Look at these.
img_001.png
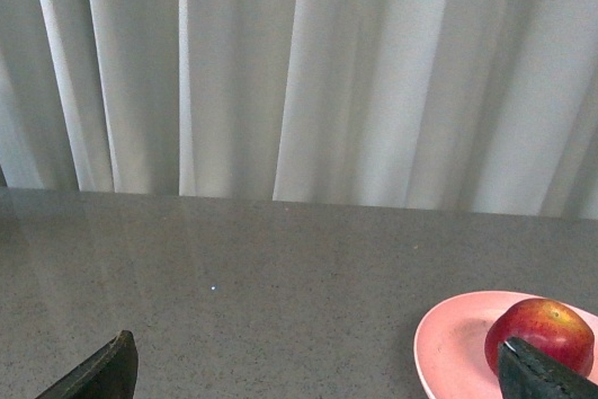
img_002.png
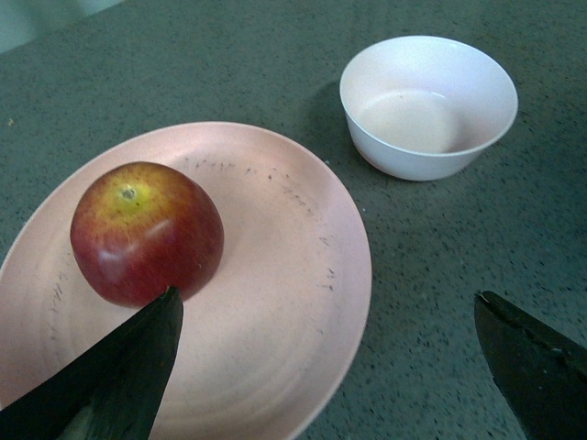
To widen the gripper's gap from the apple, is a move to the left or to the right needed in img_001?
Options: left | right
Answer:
left
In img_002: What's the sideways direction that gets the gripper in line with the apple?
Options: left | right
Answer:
left
